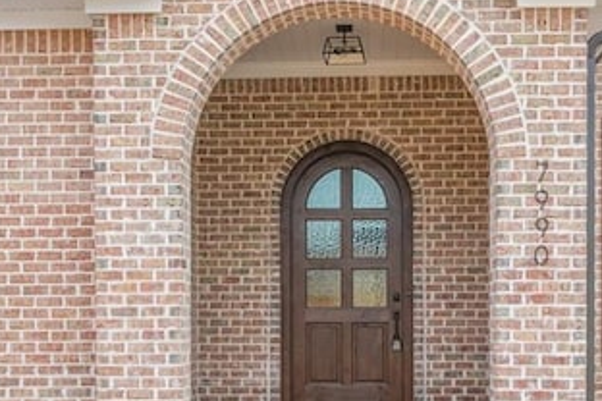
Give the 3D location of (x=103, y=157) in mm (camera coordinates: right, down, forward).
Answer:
(-1287, -283, 6425)

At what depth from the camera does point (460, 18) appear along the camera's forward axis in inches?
247

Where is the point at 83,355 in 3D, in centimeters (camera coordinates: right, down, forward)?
(-150, 108, 683)

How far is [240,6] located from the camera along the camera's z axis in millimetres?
6393

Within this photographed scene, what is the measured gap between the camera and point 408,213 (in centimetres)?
864

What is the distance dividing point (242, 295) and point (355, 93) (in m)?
2.06

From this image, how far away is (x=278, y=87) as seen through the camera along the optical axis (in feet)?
28.6

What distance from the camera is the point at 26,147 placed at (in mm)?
6931

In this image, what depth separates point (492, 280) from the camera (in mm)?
6326

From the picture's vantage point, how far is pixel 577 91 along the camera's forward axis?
244 inches

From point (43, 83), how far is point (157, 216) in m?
1.37

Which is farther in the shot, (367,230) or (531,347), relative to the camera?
(367,230)

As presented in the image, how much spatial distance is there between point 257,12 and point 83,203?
71.4 inches

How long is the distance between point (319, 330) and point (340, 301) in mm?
318

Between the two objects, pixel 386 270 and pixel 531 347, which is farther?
pixel 386 270

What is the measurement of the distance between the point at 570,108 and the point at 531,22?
0.61m

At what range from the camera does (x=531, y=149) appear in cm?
621

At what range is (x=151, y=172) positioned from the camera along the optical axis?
21.0 feet

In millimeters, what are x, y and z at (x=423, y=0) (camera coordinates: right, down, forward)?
(791, -1288, 6287)

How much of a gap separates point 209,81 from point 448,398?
12.0ft

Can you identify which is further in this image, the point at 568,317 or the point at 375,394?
the point at 375,394
